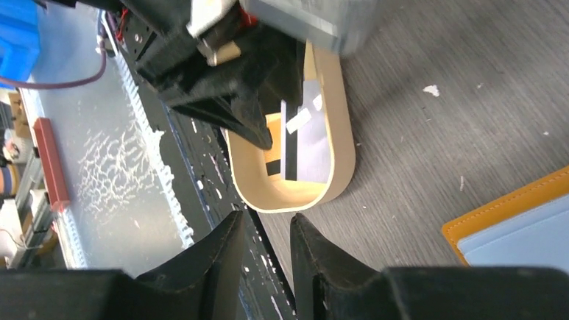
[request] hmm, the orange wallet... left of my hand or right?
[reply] Right
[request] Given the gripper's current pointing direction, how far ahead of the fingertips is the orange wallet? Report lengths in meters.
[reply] ~0.026 m
